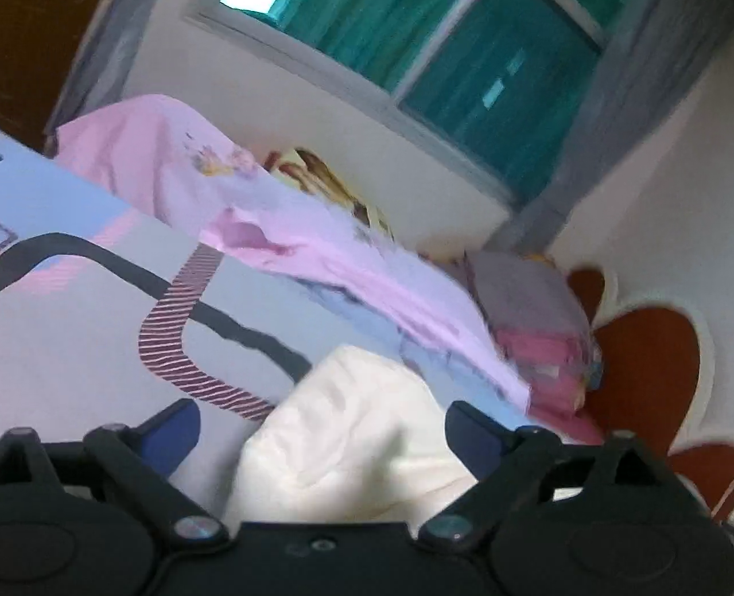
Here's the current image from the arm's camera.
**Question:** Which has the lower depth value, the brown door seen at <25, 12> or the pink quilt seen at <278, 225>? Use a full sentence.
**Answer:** In the comparison between the brown door seen at <25, 12> and the pink quilt seen at <278, 225>, the closer to the camera is the pink quilt.

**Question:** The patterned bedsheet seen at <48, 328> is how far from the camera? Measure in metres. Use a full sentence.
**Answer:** The picture puts the patterned bedsheet seen at <48, 328> at a depth of 0.192 m.

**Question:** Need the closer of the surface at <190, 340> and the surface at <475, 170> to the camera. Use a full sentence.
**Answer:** Of the surface at <475, 170> and the surface at <190, 340>, the one nearer the lens is the surface at <190, 340>.

